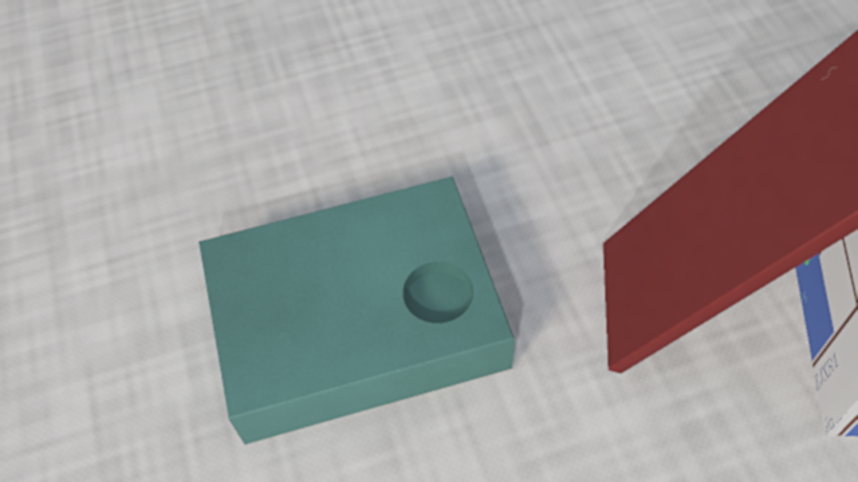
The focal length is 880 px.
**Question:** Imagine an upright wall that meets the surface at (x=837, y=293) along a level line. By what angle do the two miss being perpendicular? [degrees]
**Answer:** 90 deg

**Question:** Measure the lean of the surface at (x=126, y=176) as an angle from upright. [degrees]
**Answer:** 90 deg

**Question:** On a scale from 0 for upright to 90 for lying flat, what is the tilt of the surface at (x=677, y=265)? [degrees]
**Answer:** 26 deg

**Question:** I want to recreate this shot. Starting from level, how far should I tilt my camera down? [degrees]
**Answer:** 57 deg

